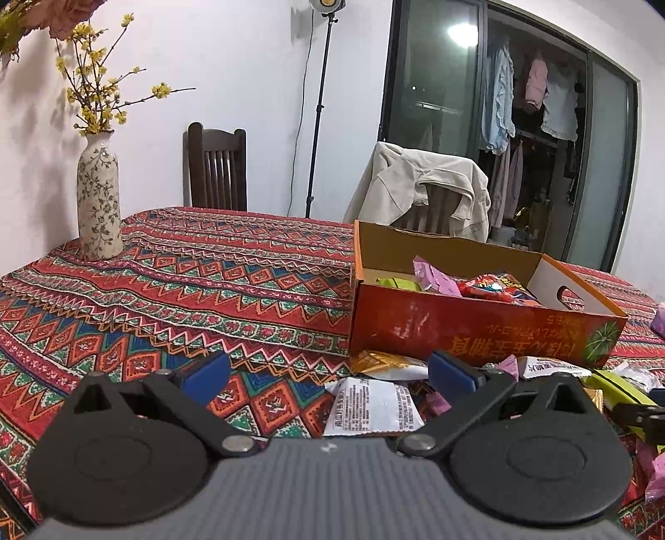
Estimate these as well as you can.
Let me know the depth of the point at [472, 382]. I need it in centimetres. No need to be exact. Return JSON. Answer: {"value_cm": 9}
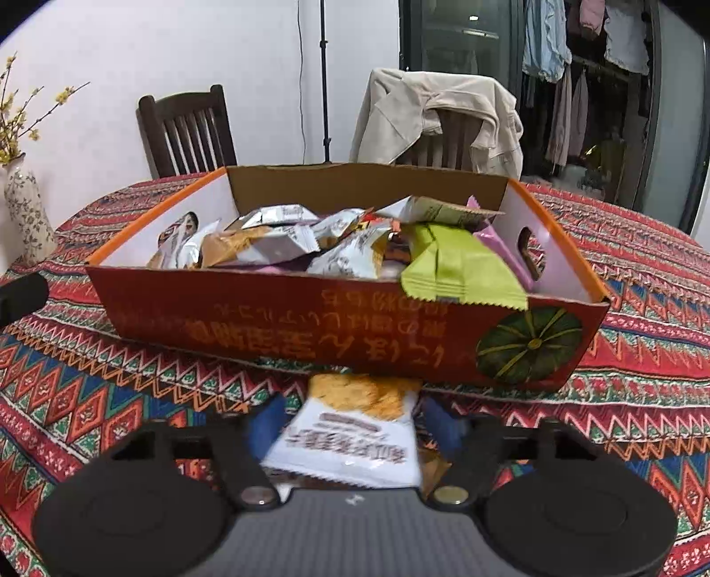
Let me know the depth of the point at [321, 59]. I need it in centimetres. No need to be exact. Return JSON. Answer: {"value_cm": 127}
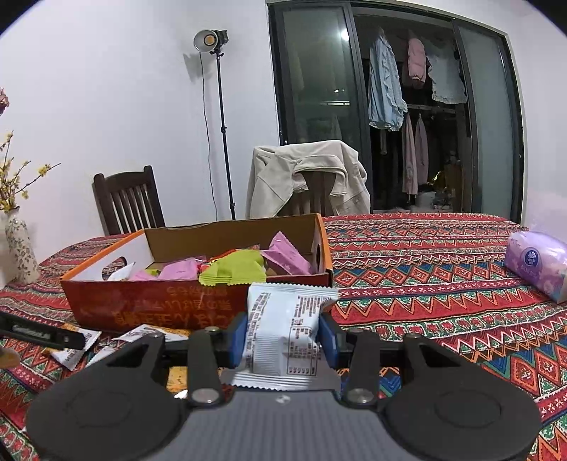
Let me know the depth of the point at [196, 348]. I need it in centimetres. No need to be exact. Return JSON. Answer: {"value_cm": 8}
